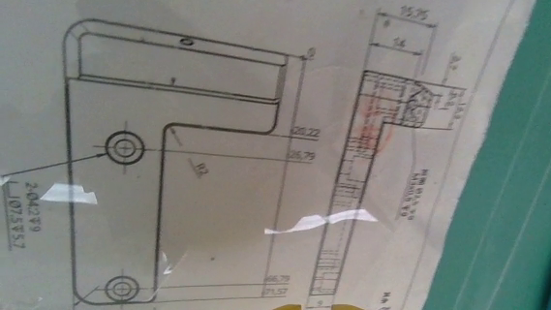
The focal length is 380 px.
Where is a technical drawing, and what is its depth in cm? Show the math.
Position in the image: (197, 109)
Opposite edges: (67, 165), (312, 158)
Size in pixels = √((312 - 67)² + (165 - 158)²) = 245 px
True size ≈ 5.9 cm
Distance from the camera = focal length · true size / size in pixels = 380 · 5.9 / 245 = 9.2 cm
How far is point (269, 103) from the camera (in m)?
0.095
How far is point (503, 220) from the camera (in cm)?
14.4
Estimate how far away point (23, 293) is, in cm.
9.4
